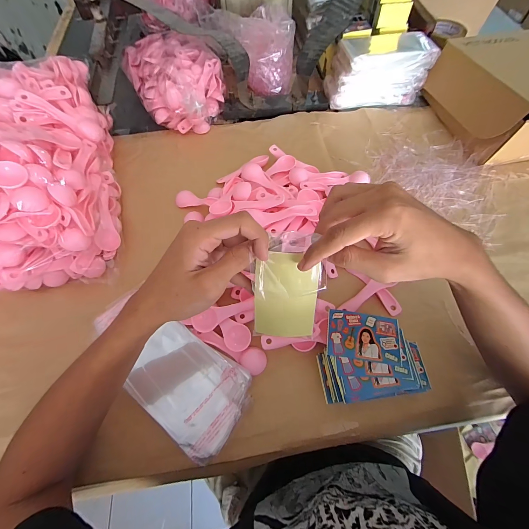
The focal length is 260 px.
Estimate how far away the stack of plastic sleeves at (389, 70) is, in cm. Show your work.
Edge pixels: (325, 75), (432, 66)
Physical span: about 23.4 cm
Span in the image = sqrt((432 - 325)^2 + (75 - 66)^2) = 107 px
Distance = focal length * physical span / span in the image = 260 * 23.4 / 107 = 56.9 cm
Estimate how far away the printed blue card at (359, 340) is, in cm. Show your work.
Edge pixels: (327, 332), (400, 344)
Physical span: about 9.6 cm
Span in the image = sqrt((400 - 327)^2 + (344 - 332)^2) = 74 px
Distance = focal length * physical span / span in the image = 260 * 9.6 / 74 = 33.7 cm
